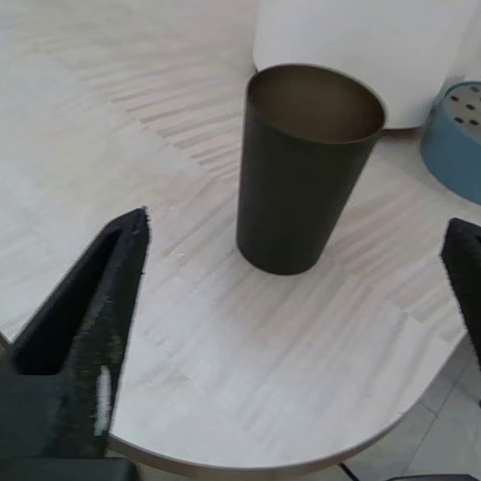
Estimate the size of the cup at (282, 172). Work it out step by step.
Physical span ≈ 12.9 cm
Opposite edges: (243, 253), (333, 70)
Span in the image = √((333 − 243)² + (253 − 70)²) = 204 px
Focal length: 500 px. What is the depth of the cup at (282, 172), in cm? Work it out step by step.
Depth = focal length × physical span / span in the image = 500 × 12.9 / 204 = 31.6 cm
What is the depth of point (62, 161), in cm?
39.1
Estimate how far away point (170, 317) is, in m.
0.303
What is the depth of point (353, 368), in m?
0.296
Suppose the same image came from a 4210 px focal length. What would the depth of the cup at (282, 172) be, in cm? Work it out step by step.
Depth = focal length × physical span / span in the image = 4210 × 12.9 / 204 = 266.2 cm
